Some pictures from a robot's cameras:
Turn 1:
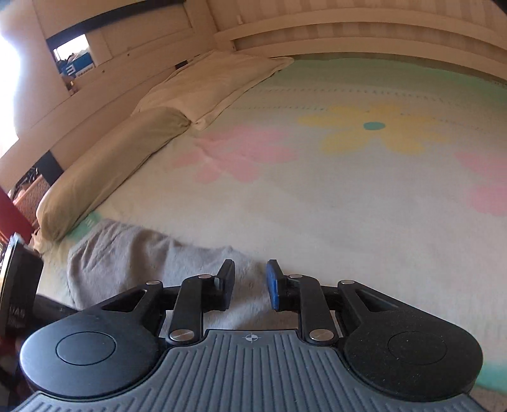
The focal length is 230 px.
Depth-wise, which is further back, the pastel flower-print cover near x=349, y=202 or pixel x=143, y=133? My answer is pixel x=143, y=133.
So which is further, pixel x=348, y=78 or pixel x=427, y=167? Pixel x=348, y=78 is farther.
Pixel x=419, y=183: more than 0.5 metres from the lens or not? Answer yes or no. no
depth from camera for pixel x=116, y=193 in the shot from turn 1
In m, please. About 0.605 metres.
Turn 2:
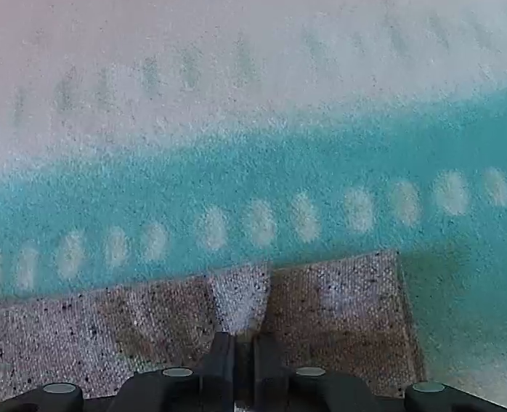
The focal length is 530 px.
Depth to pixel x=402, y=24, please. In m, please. Somewhere near 0.244 metres.
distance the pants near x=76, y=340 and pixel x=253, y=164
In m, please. The distance is about 0.097 metres.
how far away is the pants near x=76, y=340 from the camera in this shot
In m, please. I'd say 0.165 metres.
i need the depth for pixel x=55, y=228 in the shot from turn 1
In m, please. Roughly 0.479 metres from the viewpoint.
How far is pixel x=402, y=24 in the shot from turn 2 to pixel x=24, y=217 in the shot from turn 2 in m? About 0.194 metres, straight-line.
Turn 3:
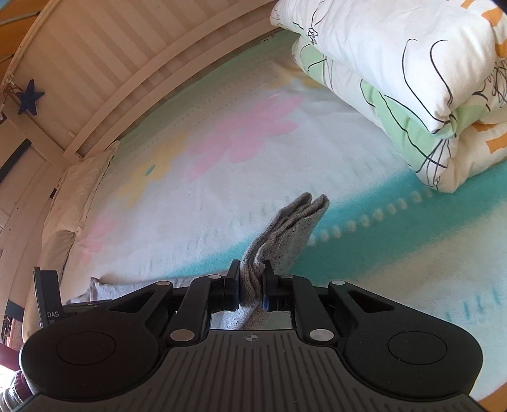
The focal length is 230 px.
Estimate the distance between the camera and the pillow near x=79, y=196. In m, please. Roughly 1.009 metres.
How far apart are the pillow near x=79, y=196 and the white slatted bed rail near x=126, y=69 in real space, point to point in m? Close to 0.763 metres.
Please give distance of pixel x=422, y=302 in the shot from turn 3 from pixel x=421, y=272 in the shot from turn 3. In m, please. It's about 0.034 metres.
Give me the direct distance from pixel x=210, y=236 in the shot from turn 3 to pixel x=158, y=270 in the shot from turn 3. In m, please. I get 0.148 metres.
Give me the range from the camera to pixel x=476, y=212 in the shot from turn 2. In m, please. That's 0.197 metres.
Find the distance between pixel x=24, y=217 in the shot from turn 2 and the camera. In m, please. Pixel x=24, y=217 in the shot from turn 2 sits about 0.220 metres away.
